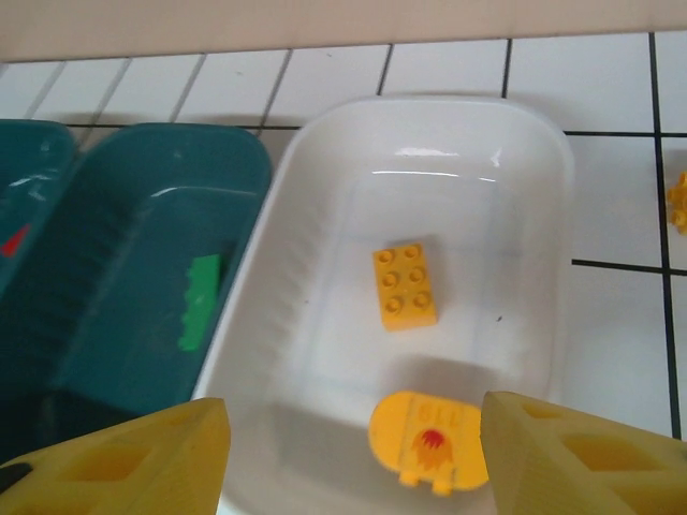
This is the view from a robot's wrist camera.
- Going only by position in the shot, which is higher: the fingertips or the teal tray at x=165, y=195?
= the teal tray at x=165, y=195
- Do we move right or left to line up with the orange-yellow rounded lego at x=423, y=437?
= right
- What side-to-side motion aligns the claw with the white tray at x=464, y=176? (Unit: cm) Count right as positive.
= +8
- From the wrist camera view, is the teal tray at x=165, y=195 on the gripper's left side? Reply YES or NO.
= YES
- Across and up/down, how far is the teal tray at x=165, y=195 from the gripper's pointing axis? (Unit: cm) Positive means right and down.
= -15, +4
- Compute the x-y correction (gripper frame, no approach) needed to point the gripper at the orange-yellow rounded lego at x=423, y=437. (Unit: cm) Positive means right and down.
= +4, +10
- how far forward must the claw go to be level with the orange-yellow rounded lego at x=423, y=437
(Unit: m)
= 0.08
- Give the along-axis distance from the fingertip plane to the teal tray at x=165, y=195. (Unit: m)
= 0.27
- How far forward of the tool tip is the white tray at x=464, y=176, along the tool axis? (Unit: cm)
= 22
